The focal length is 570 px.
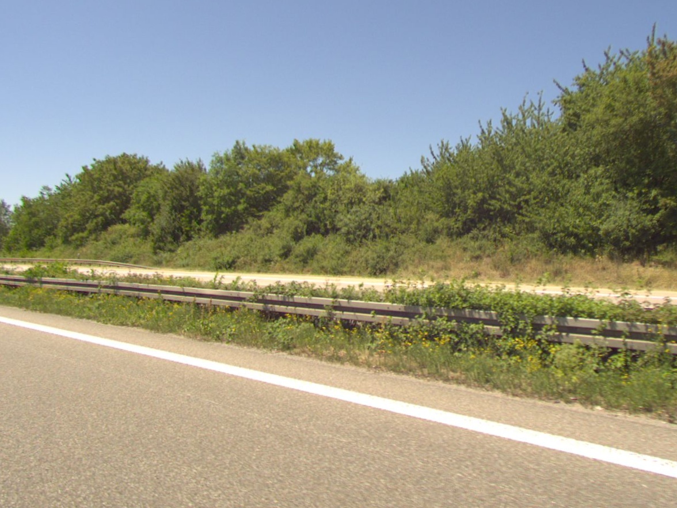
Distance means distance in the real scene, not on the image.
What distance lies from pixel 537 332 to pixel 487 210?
2787 centimetres

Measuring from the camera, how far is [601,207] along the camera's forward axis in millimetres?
28506

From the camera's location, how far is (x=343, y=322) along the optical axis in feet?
32.7

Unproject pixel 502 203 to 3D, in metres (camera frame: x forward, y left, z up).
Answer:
(33.38, -9.70, 2.95)

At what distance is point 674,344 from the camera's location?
5804mm

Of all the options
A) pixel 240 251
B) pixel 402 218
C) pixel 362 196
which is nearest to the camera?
pixel 402 218

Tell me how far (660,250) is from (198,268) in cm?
3538

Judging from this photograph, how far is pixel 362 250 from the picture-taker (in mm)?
39198

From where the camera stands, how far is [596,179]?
2954 cm

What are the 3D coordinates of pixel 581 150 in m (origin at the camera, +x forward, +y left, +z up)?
(31.95, -13.92, 5.76)

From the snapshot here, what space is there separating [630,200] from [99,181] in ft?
207

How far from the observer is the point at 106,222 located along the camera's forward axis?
6889cm

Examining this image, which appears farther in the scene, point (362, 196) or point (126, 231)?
point (126, 231)

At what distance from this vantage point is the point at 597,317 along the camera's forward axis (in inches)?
253

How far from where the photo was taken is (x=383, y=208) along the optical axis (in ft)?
139

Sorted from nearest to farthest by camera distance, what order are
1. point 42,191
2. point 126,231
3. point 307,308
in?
point 307,308, point 126,231, point 42,191

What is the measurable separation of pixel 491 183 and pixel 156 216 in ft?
132

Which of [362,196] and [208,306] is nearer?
[208,306]

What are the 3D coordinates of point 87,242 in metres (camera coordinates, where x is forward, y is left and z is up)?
(69.65, 29.37, 1.33)

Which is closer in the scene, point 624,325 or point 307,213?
point 624,325

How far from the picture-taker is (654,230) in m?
26.5

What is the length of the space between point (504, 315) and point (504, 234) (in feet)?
88.6

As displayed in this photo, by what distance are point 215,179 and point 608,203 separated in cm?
3580
